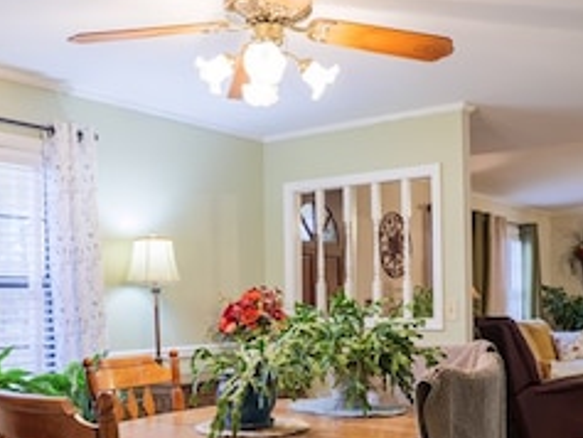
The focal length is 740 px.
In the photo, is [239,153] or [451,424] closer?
[451,424]

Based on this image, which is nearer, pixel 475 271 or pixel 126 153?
pixel 126 153

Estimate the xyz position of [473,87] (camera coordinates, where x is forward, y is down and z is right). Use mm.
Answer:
(4135, -693, 972)

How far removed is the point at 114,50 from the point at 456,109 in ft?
6.81

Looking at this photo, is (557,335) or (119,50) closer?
(119,50)

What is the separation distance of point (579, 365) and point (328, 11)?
4839 mm

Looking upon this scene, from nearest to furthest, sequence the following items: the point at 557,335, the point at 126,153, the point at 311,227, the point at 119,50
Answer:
the point at 119,50, the point at 126,153, the point at 311,227, the point at 557,335

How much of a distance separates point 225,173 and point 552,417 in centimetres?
292

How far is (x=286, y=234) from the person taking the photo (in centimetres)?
509

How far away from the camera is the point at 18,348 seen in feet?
11.8

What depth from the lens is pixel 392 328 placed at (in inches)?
102

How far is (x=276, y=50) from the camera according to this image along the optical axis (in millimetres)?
2281

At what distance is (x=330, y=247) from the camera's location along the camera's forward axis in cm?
505

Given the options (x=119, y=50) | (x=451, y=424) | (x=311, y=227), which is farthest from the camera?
(x=311, y=227)

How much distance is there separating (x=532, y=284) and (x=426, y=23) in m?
6.96

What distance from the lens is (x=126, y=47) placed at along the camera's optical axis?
11.1 ft

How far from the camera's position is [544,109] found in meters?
4.63

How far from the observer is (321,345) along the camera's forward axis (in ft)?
8.09

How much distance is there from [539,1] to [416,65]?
84cm

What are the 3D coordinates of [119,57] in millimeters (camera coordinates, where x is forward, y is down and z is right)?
(3503, -740, -812)

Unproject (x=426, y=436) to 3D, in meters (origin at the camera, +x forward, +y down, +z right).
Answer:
(1.97, 0.59, 0.36)

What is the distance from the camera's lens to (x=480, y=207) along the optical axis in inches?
338

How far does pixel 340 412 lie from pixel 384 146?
2.38 meters
